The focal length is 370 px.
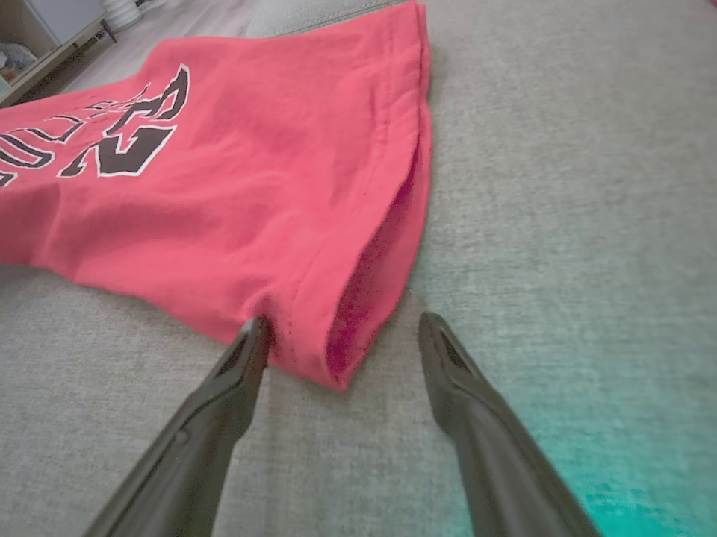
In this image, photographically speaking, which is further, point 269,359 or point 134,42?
point 134,42

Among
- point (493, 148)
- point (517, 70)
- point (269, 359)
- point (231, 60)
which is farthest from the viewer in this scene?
point (231, 60)

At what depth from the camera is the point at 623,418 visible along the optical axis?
0.077 metres

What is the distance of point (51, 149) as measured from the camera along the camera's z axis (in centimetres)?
22.7

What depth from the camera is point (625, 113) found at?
0.127 m

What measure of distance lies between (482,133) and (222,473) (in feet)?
0.435

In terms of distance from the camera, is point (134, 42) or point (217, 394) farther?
point (134, 42)

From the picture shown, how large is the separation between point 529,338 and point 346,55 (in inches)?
5.79

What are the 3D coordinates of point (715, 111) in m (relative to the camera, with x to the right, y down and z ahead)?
(0.111, -0.049, 0.119)

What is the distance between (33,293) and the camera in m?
0.156

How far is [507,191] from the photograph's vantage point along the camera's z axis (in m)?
0.118

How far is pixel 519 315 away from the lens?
0.095 m

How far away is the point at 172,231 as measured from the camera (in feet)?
0.458

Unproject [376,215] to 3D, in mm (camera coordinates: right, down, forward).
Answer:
(5, -15, 111)

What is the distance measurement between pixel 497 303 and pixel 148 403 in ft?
0.352

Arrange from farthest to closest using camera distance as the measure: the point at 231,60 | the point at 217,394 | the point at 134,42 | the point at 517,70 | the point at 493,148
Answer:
the point at 134,42 → the point at 231,60 → the point at 517,70 → the point at 493,148 → the point at 217,394

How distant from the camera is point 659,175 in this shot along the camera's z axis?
0.109 meters

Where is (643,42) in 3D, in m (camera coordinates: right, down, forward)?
(0.110, -0.088, 0.151)

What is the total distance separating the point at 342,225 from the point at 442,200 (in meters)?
0.035

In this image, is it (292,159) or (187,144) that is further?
(187,144)

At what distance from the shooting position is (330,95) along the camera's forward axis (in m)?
0.157

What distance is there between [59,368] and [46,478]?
39 mm
